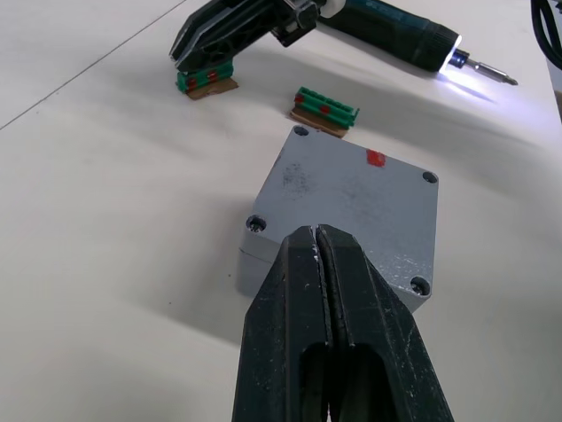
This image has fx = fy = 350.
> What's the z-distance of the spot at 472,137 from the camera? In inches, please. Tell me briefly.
Relative to the camera, the spot at 472,137 sits at a depth of 11.7 in.
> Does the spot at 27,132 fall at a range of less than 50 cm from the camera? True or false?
True.
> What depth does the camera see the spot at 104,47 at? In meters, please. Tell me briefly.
The depth of the spot at 104,47 is 0.288 m.
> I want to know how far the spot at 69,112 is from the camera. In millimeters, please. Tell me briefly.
The range from the camera to the spot at 69,112 is 239 mm.
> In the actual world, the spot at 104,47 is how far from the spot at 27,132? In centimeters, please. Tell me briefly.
The real-world distance between the spot at 104,47 and the spot at 27,132 is approximately 10.9 cm.
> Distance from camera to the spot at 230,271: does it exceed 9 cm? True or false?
True.
